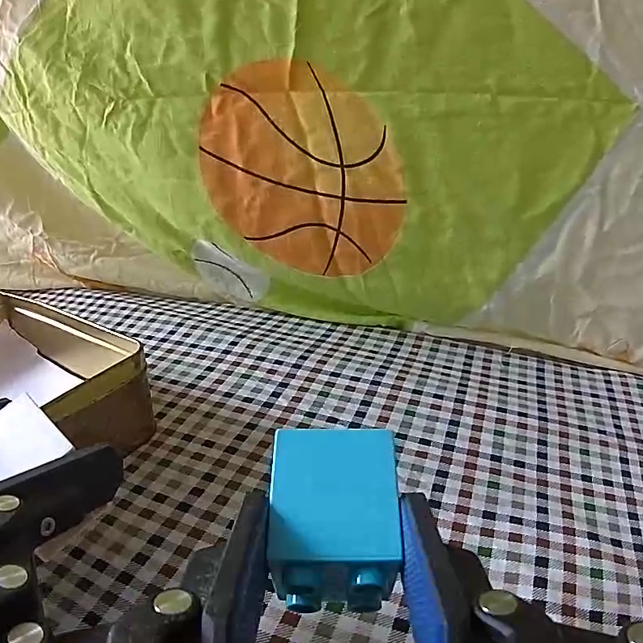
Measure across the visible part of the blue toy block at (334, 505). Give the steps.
Real span ≈ 4.4 cm
Edge pixels: (334, 429), (334, 602)
Span in pixels = 602 − 429 = 173 px
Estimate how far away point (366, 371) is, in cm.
34.2
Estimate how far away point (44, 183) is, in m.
0.39
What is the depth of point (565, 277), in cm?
32.4
